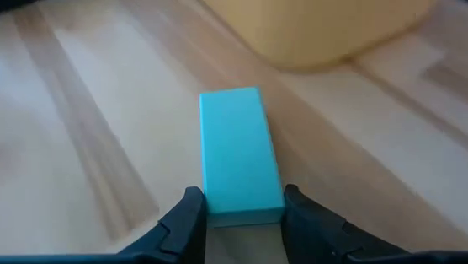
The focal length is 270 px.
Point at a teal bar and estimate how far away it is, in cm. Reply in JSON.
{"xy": [236, 158], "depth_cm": 11.2}
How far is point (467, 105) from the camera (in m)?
0.129
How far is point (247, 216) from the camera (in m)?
0.102
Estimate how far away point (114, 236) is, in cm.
10.7
